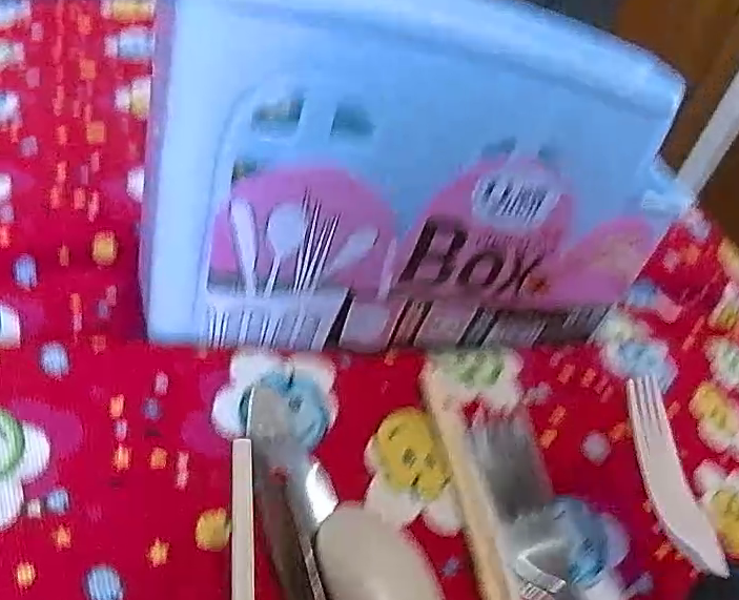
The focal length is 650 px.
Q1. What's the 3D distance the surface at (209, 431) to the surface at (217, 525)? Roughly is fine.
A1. 1 inch

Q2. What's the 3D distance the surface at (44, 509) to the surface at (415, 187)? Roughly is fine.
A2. 5 inches

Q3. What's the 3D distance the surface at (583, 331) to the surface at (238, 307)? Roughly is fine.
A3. 6 inches

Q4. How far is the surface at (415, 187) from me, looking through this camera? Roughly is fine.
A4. 7 inches

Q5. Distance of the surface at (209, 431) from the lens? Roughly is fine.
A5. 7 inches

